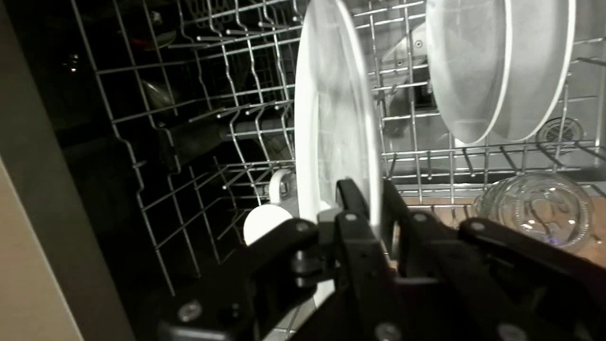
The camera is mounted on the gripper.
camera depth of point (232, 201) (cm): 58
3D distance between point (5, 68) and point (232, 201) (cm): 38
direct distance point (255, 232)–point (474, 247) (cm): 36
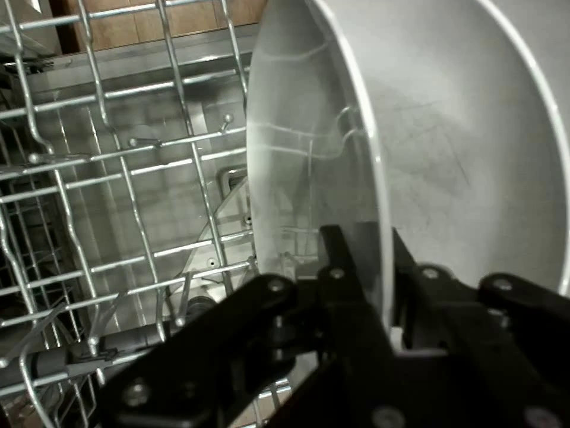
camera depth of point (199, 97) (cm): 67
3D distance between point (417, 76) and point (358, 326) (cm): 11
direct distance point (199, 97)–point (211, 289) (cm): 42
